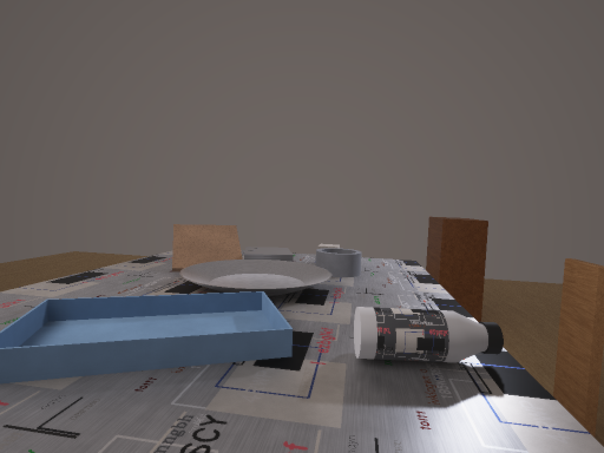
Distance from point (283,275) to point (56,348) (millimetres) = 450
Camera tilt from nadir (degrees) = 86
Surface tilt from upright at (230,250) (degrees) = 57
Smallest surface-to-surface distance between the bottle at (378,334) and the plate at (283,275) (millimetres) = 159
